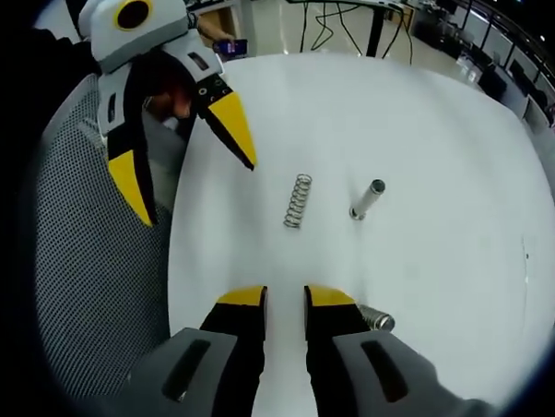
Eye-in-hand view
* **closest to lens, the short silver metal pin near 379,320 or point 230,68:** short silver metal pin near 379,320
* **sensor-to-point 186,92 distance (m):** 0.110
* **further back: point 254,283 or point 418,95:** point 418,95
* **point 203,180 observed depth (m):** 0.210
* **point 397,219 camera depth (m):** 0.174
